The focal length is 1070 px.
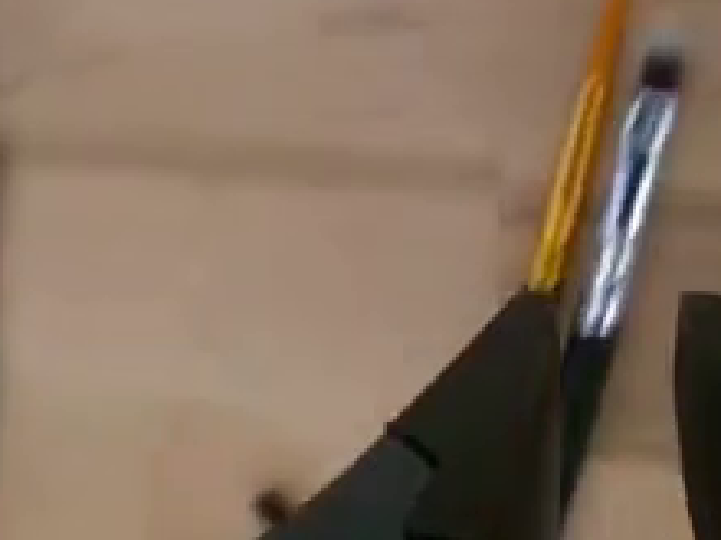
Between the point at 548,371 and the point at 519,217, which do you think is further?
the point at 519,217

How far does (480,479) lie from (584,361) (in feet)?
0.254

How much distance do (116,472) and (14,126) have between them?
60 millimetres

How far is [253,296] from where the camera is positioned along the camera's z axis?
0.525ft

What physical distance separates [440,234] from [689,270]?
3.3 centimetres

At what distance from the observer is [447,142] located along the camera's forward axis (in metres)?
0.136

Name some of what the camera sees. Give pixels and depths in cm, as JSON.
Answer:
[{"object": "brush", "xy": [624, 204], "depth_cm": 12.9}]

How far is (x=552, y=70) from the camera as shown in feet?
0.413

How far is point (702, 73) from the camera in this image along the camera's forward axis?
0.387ft

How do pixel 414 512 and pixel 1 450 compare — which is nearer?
pixel 414 512

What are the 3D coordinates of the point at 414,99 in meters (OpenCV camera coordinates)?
(0.007, -0.022, 0.136)

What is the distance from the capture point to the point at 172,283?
16.6 cm

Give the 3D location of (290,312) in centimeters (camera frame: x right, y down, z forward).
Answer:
(-0.9, 0.6, 15.9)

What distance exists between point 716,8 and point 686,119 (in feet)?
0.046

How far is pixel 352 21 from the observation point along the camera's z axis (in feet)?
0.442

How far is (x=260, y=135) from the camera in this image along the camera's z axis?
0.486 ft

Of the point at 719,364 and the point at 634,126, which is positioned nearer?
the point at 719,364

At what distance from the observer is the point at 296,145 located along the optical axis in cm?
14.6
